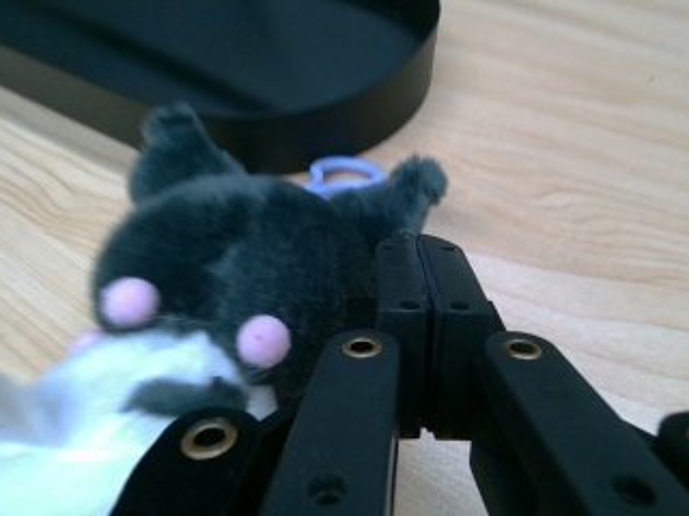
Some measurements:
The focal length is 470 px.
Compared to the surface at (511, 407), how much farther from the lens is the surface at (147, 26)? Tell me briefly.
Roughly 19 centimetres farther from the camera.
What's the distance from my viewpoint to the surface at (199, 130)? Tell me briefly.
About 15 centimetres.
How much distance separates the camera from the surface at (416, 289)? Tell me briefly.
Roughly 8 centimetres from the viewpoint.
Judge whether the surface at (153, 237) lies more than 6 centimetres away from the camera. Return a boolean.
true
